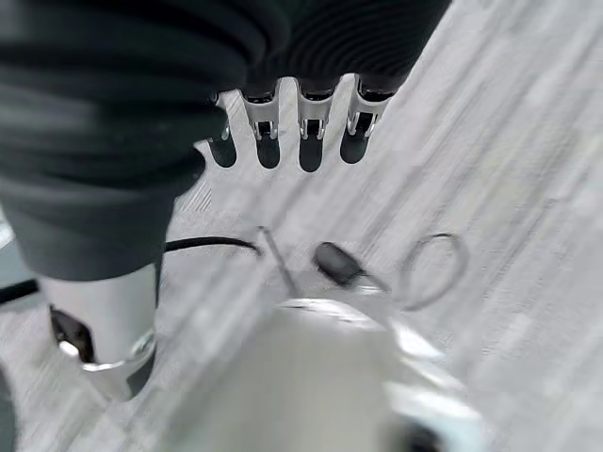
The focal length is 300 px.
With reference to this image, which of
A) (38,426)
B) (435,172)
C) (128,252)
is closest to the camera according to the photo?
(128,252)

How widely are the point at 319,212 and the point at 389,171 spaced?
0.510ft

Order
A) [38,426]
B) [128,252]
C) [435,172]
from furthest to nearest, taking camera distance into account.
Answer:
[38,426] > [435,172] > [128,252]

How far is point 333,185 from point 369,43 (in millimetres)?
530

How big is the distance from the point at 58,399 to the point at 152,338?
2.784 ft

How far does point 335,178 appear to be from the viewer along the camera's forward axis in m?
0.604

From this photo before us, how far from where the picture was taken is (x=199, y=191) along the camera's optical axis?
2.169 feet

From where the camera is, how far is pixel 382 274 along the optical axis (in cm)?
56.8

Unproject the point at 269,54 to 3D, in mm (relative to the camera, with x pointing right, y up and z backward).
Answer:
(-4, 46, -74)

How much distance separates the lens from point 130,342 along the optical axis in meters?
0.079

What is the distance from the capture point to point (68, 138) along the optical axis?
0.047m

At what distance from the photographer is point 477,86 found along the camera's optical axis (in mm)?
561

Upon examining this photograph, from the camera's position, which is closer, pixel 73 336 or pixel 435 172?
pixel 73 336

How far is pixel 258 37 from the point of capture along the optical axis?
63 mm

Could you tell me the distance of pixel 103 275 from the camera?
0.212 feet

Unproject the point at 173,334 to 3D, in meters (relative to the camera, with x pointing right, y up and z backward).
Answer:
(-0.245, -0.204, -0.645)

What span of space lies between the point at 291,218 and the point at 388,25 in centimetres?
53.7

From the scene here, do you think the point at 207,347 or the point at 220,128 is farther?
the point at 207,347

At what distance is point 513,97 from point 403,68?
2.022 feet

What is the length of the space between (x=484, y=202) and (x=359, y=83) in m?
0.542

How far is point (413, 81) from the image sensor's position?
589 mm

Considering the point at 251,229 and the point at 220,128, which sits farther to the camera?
the point at 251,229

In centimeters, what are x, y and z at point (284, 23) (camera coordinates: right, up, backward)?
(-0.1, 4.8, -6.6)
